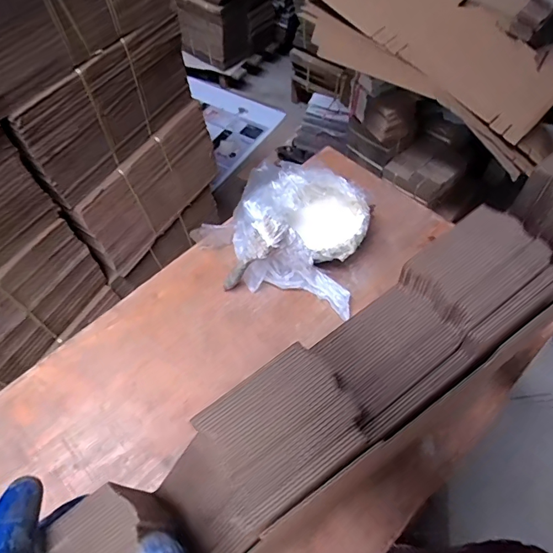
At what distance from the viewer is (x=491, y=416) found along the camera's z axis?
1.500 metres

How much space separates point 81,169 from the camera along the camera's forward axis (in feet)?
3.413

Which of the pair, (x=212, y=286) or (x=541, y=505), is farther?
(x=541, y=505)

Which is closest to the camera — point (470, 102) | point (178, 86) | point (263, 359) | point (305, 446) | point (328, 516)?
point (305, 446)

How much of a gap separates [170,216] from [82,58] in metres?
0.541

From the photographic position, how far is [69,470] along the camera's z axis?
65.1 cm

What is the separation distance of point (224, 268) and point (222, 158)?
1372mm

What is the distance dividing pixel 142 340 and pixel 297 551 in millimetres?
415

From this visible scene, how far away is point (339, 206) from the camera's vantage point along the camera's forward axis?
0.851 m

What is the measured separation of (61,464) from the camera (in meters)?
0.656

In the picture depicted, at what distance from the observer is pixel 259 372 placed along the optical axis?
256mm

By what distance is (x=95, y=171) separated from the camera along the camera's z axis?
1.079 meters

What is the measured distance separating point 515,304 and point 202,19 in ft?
7.499

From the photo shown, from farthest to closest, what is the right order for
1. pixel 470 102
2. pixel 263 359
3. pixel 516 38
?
pixel 470 102
pixel 516 38
pixel 263 359

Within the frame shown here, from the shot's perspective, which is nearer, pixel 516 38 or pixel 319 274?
pixel 319 274

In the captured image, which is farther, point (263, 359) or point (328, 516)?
point (263, 359)

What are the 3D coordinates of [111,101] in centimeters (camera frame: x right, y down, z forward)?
(-39.2, -41.7, 102.1)

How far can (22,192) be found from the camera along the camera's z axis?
36.87 inches

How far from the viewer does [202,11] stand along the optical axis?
2.066 metres

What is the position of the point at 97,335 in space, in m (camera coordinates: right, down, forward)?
(-0.325, 0.107, 0.779)

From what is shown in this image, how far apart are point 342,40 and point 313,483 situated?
55.13 inches

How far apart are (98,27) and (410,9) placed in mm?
1100

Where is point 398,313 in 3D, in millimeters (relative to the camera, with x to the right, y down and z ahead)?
(85, 26, 298)
